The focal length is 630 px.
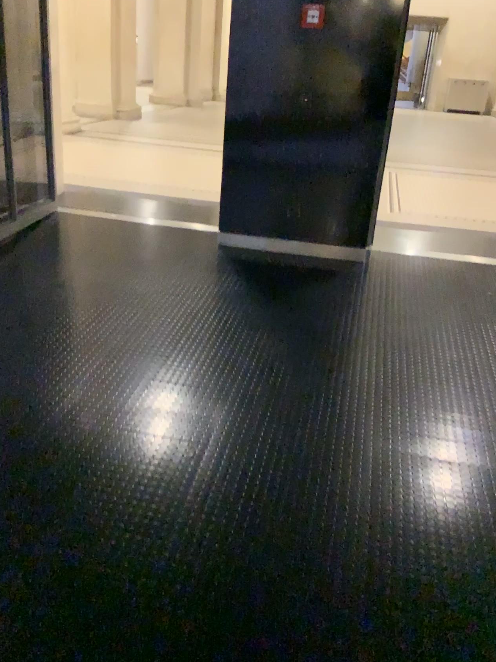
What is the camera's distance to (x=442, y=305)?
364cm

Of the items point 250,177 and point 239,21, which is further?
point 250,177

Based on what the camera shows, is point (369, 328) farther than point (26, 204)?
No

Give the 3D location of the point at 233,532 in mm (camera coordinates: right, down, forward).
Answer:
(-46, 626, 1970)

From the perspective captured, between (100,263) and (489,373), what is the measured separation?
7.73ft

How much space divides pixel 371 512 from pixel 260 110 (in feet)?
9.11

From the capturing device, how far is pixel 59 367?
2789mm

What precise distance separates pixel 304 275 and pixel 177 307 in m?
0.96

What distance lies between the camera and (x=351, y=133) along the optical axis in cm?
398

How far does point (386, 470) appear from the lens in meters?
2.29

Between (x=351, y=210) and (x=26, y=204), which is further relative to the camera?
(x=26, y=204)

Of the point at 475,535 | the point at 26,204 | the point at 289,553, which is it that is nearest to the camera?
the point at 289,553

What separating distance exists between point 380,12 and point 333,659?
11.3 ft

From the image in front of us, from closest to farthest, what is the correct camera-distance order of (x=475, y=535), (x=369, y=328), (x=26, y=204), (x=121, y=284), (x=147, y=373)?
(x=475, y=535) → (x=147, y=373) → (x=369, y=328) → (x=121, y=284) → (x=26, y=204)

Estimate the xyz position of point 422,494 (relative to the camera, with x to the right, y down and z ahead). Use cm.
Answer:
(60, 56, 220)

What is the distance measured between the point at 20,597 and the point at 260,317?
1.97 meters

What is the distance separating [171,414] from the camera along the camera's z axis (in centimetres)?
252

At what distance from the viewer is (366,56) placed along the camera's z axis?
3.79 meters

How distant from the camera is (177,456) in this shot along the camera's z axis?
230 cm

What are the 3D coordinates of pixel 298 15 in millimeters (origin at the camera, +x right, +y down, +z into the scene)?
(298, -1873, 3688)

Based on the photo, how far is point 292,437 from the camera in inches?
95.9

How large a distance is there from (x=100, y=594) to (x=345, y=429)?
3.80 ft

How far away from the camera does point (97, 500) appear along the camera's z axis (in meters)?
2.07
